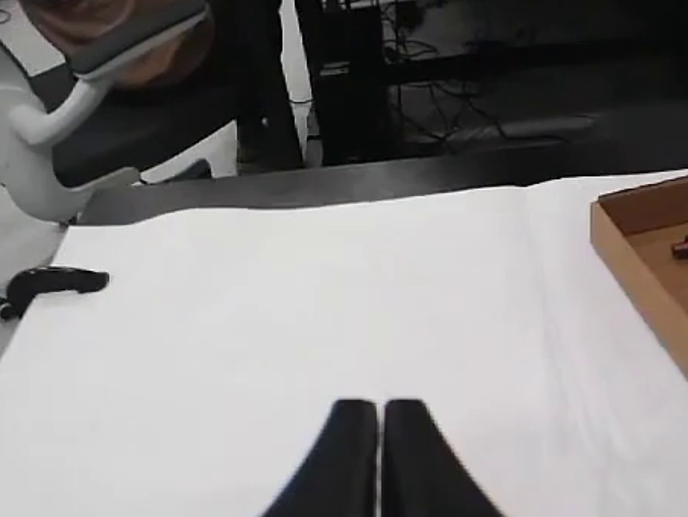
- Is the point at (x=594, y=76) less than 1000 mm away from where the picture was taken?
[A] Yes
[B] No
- B
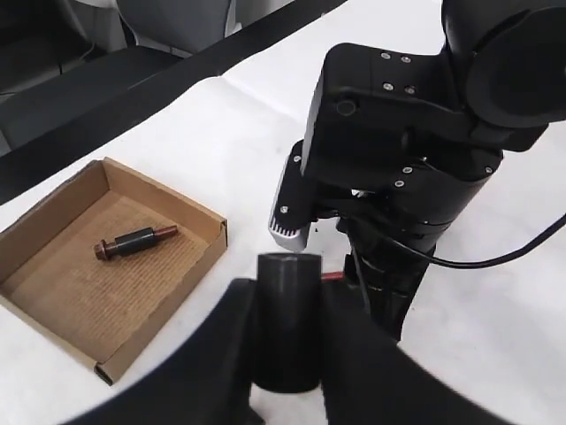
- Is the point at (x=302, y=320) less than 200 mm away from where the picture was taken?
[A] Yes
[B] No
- A
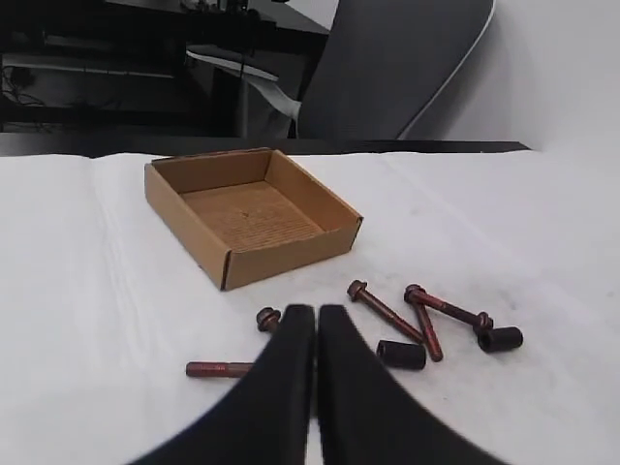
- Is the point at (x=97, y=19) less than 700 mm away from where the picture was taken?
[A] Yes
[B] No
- B
